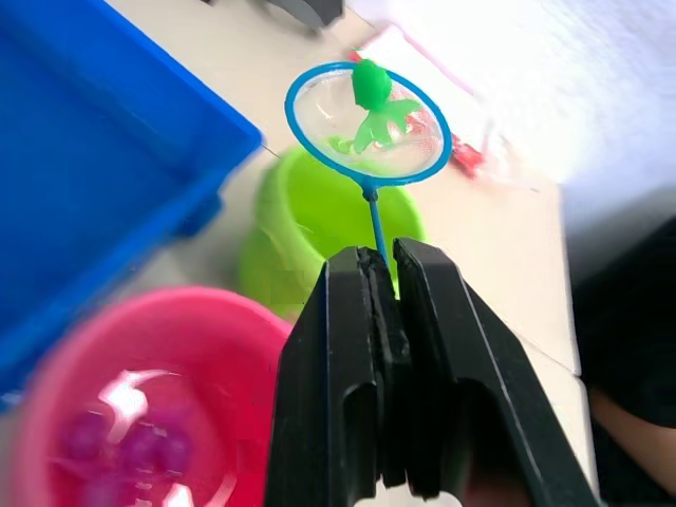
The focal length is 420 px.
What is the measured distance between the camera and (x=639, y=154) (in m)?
0.634

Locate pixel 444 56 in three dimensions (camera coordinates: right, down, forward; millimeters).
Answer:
(159, -291, 617)

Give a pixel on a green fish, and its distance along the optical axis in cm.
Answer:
(372,100), 18.7 cm

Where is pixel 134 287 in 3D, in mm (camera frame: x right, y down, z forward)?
(-115, 21, 232)

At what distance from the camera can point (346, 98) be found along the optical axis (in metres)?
0.186

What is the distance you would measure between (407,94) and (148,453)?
0.207m

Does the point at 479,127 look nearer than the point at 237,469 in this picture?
No

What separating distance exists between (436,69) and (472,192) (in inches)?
8.50

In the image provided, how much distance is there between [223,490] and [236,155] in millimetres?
181

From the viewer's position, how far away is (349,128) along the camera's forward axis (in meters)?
0.184

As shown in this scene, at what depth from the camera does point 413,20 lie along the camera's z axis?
59.4cm

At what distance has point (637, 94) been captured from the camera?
57.8 cm

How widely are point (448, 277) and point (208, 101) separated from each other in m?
0.223

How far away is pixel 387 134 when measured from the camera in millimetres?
186

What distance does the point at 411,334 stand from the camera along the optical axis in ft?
0.220

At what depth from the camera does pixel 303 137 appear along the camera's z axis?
17.8cm

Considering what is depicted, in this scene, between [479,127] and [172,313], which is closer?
[172,313]

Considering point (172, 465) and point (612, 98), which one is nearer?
point (172, 465)
